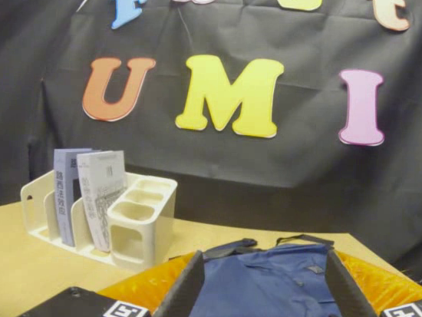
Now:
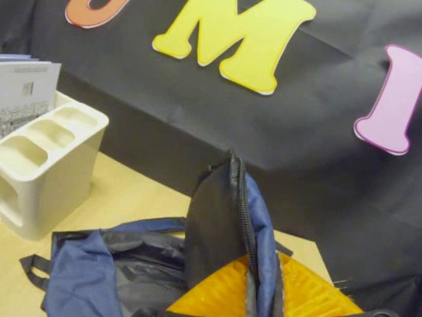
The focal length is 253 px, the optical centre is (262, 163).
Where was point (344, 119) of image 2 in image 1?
[330, 134]
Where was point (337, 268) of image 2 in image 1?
[376, 247]
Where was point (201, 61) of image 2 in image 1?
[217, 127]
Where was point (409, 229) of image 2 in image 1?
[417, 196]
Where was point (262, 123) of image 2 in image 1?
[276, 157]
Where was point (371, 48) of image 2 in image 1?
[330, 79]
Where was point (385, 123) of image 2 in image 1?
[360, 127]
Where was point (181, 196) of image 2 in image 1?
[236, 229]
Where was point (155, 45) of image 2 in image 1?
[178, 124]
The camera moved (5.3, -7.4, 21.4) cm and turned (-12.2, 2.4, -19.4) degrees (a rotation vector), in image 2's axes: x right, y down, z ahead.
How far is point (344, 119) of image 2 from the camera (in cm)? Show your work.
Same point in image 1: (330, 134)
Lens distortion: too large to triangulate
Depth ≈ 56.5 cm
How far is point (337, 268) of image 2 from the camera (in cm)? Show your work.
Same point in image 1: (376, 247)
Lens distortion: too large to triangulate
Depth ≈ 69.2 cm
